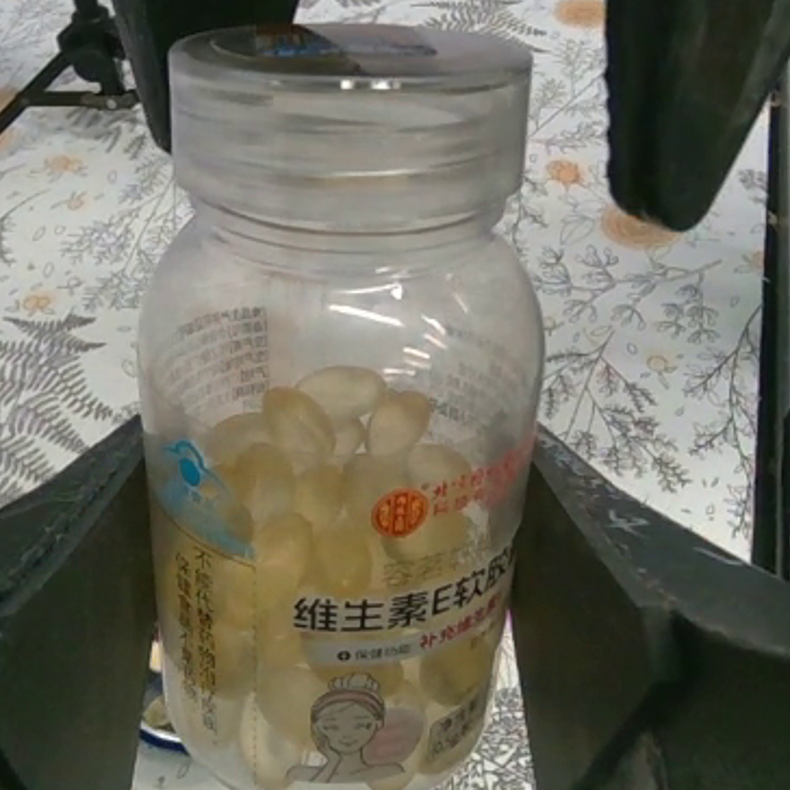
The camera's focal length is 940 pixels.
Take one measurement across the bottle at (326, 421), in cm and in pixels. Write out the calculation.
Actual size ≈ 4.5 cm
Opposite edges: (144, 421), (534, 421)
Apparent size = 534 - 144 = 390 px
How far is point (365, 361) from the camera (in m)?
0.096
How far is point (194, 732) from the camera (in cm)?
12.6
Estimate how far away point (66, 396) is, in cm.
44.7
